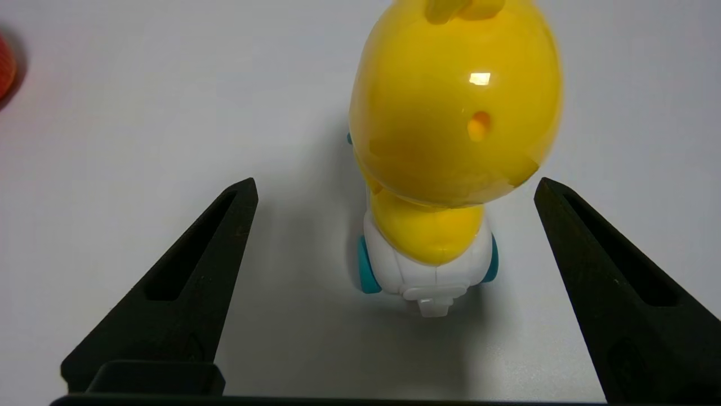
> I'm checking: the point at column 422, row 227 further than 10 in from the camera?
no
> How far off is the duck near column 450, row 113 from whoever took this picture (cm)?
Roughly 7.3 cm from the viewpoint.
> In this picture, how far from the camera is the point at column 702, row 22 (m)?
Estimated at 0.226 m.
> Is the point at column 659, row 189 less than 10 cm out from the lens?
no
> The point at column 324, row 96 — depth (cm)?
The point at column 324, row 96 sits about 21.2 cm away.
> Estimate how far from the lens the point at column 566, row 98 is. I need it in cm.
Somewhere near 20.6 cm.
